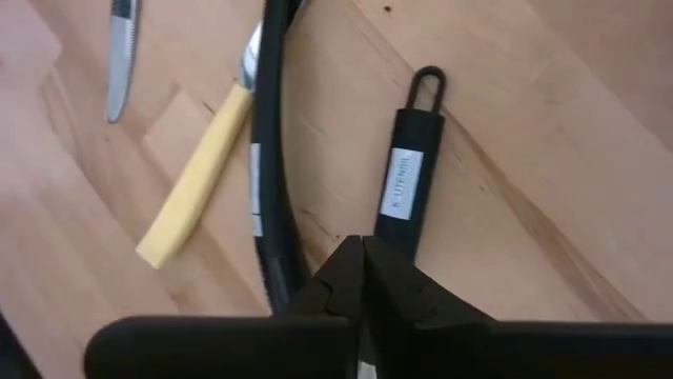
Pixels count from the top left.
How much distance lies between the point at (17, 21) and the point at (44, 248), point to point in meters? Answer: 0.148m
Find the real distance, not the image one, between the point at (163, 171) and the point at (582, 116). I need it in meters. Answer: 0.201m
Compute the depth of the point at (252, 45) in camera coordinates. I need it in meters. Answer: 0.159m
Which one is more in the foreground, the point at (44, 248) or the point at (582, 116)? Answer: the point at (582, 116)
